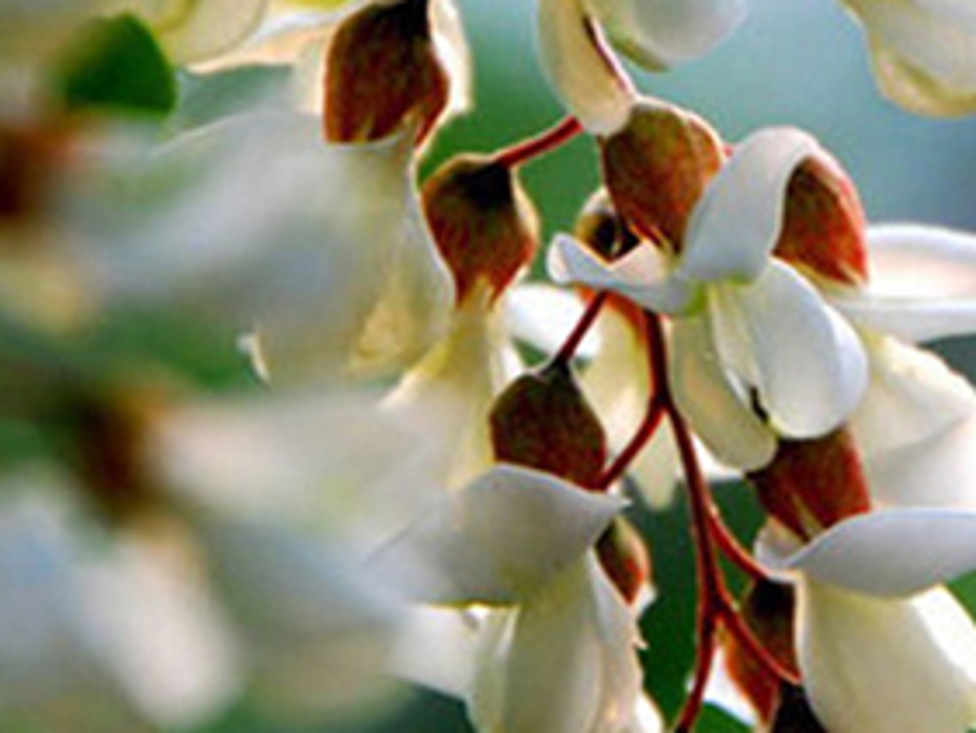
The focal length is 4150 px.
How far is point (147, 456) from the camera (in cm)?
15.3
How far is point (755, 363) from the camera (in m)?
0.215
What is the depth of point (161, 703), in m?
0.155
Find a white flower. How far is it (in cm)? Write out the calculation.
Pixel: (741, 310)
Opposite edges: (703, 192), (772, 453)
Apparent size = sqrt((772 - 703)**2 + (453 - 192)**2) = 270 px
Physical size ~ 1.4 cm
Depth = focal length * physical size / apparent size = 4150 * 1.4 / 270 = 21.5 cm
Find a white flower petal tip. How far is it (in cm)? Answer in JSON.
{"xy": [911, 550], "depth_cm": 21.4}
